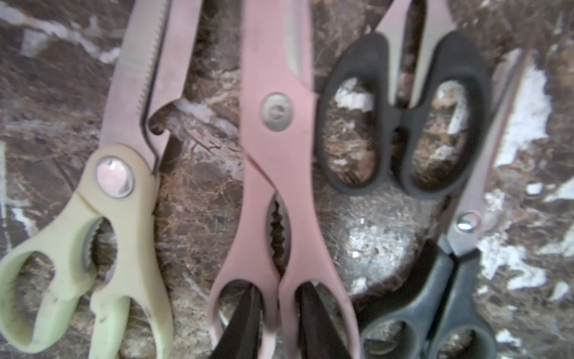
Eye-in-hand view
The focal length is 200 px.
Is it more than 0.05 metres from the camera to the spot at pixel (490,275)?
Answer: yep
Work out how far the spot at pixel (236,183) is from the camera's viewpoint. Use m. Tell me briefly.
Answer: Around 0.082 metres.
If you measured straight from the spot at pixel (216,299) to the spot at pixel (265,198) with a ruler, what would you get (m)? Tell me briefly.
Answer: It's about 0.050 metres.
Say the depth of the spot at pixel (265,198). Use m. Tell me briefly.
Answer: Roughly 0.075 metres from the viewpoint.
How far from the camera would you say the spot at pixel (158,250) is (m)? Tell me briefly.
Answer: About 0.092 metres.
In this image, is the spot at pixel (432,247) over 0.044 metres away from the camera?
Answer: yep
